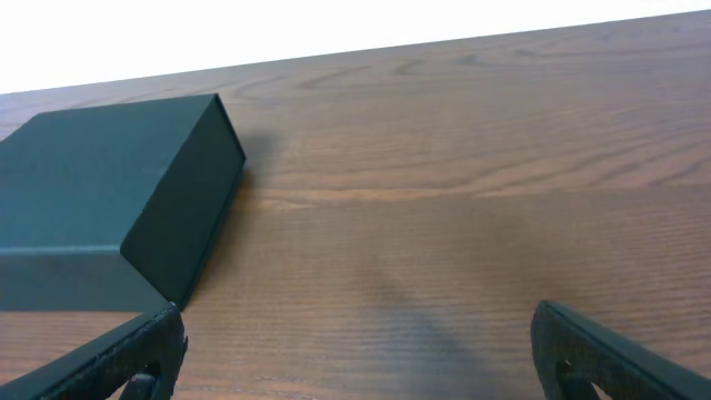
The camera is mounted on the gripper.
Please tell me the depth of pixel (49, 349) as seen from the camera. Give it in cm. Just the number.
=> 26.3
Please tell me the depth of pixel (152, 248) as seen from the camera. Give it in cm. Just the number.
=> 24.4
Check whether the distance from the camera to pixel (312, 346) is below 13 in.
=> Yes
